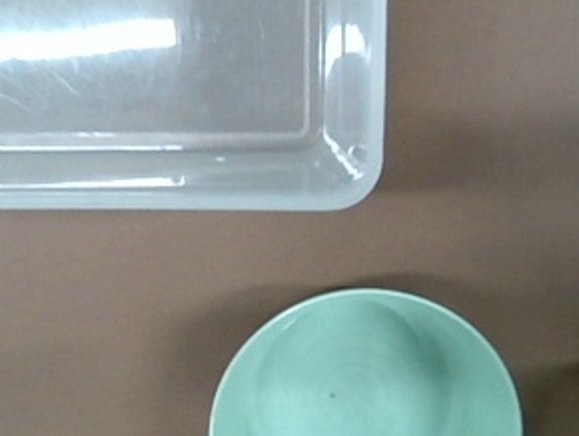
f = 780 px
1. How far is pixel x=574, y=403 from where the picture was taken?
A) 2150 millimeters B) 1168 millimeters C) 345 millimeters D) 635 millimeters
C) 345 millimeters
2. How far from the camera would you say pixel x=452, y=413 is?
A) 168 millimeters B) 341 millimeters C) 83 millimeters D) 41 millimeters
B) 341 millimeters
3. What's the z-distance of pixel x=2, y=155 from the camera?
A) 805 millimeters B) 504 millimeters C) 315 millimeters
C) 315 millimeters
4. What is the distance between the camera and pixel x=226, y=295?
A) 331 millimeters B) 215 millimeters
A) 331 millimeters
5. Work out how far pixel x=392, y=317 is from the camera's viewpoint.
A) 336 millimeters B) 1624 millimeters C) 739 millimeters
A) 336 millimeters
